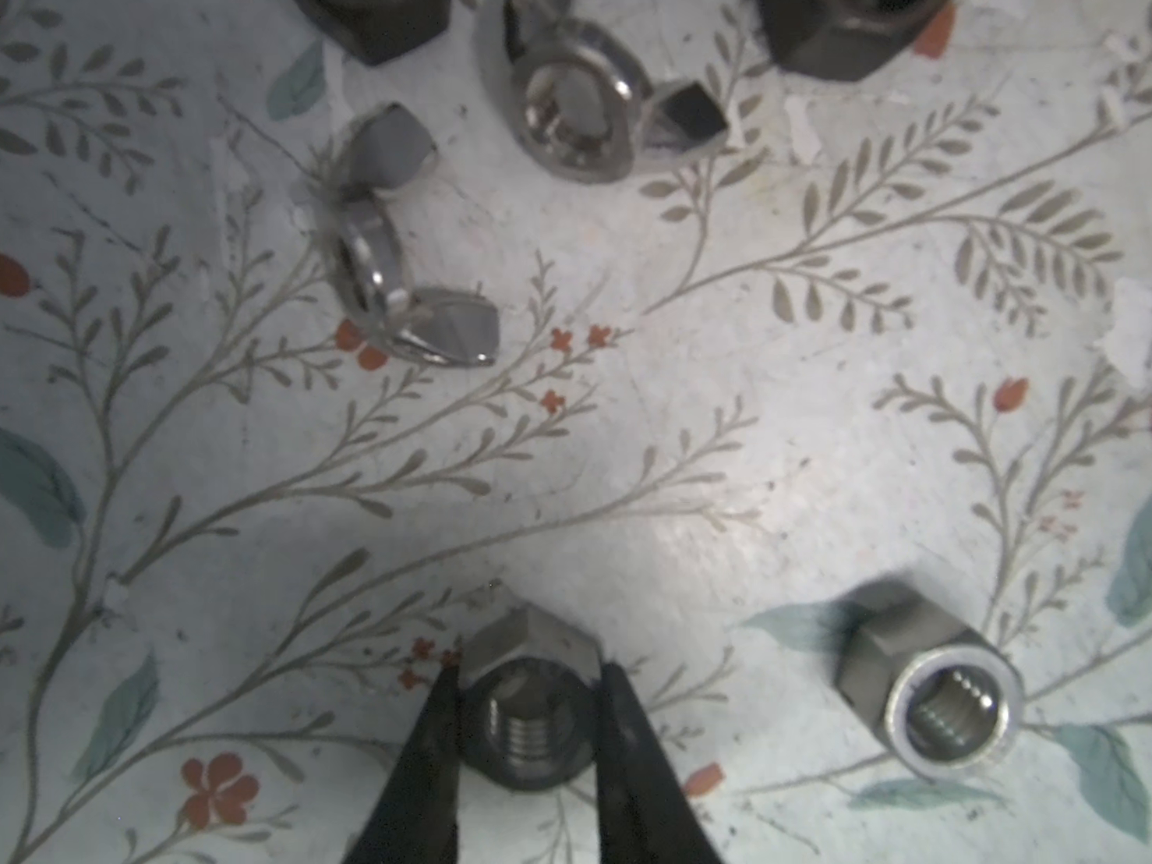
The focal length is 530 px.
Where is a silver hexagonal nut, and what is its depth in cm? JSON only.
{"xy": [930, 686], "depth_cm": 9.0}
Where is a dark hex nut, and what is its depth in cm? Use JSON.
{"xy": [836, 27], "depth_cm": 7.3}
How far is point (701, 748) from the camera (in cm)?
9.9
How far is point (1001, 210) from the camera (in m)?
0.088
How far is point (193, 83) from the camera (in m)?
0.082
